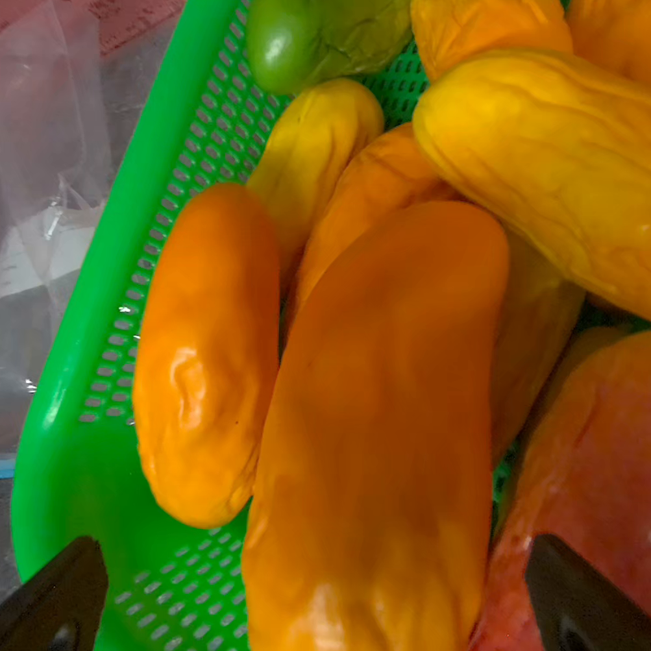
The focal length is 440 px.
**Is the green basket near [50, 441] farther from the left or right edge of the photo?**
Right

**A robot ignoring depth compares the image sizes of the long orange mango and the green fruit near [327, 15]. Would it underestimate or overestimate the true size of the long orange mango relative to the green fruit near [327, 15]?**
Overestimate

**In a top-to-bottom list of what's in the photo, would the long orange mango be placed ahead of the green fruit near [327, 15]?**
No

